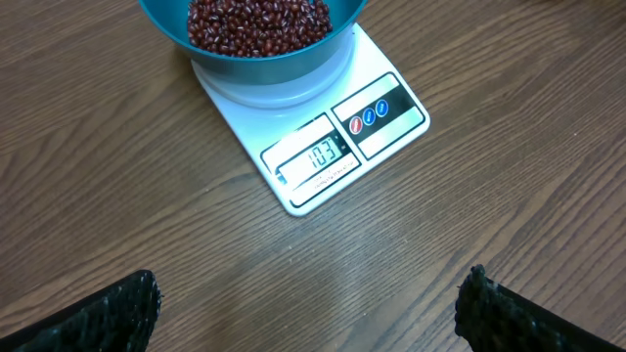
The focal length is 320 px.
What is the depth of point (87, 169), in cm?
27.9
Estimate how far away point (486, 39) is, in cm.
32.2
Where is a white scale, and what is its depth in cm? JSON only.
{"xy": [320, 125], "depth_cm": 27.1}
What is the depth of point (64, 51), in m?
0.309
